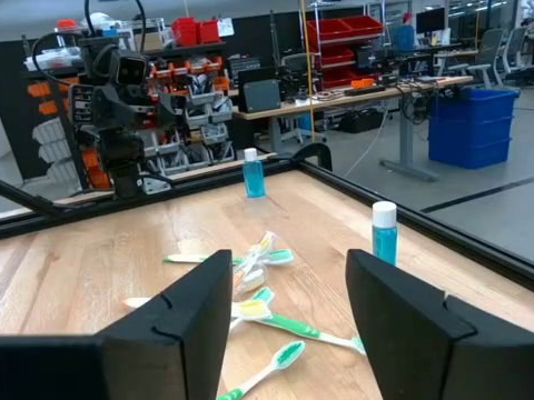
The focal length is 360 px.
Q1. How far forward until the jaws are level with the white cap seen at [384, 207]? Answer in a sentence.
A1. To be level with the white cap seen at [384, 207], the gripper must still advance 238 mm.

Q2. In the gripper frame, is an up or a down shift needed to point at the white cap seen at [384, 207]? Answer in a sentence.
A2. In gripper coordinates, pointing straight at the white cap seen at [384, 207] requires the gripper to move down.

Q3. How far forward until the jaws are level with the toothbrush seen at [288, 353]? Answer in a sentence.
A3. To be level with the toothbrush seen at [288, 353], the gripper must still advance 135 mm.

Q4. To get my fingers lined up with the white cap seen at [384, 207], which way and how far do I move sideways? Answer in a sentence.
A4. For the fingers to line up with the white cap seen at [384, 207], the hand should shift 118 mm right.

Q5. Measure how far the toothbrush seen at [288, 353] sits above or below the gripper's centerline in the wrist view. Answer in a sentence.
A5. In the end effector frame, the vertical misalignment between the approach axis and the toothbrush seen at [288, 353] is 163 mm down.

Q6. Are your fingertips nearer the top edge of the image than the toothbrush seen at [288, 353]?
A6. Yes.

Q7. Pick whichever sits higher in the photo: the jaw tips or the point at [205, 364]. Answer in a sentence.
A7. The jaw tips are higher in the photo.

